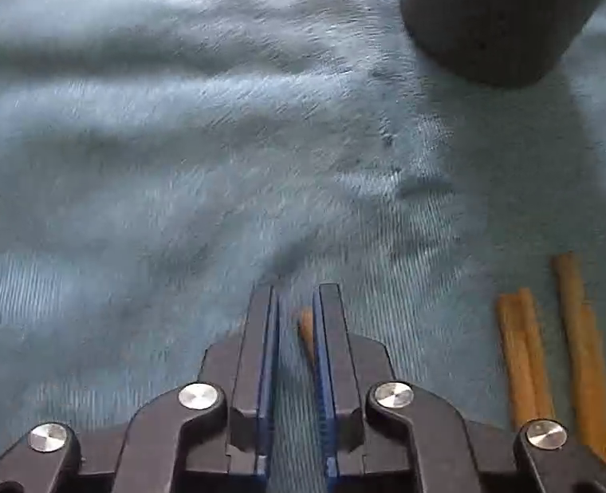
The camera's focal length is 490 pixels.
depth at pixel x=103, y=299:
13.3 centimeters
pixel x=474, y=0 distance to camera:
14.3 centimeters
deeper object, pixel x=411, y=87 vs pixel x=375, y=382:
pixel x=411, y=87
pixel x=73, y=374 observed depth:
12.5 centimeters
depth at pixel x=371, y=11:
17.9 centimeters
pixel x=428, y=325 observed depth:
14.6 centimeters
